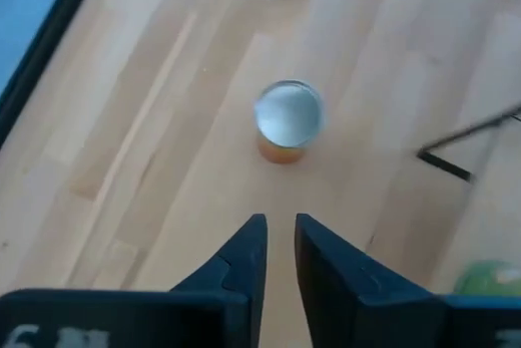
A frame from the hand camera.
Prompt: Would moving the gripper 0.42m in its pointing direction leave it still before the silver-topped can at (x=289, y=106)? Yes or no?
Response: No

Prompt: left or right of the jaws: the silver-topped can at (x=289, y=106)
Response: Right

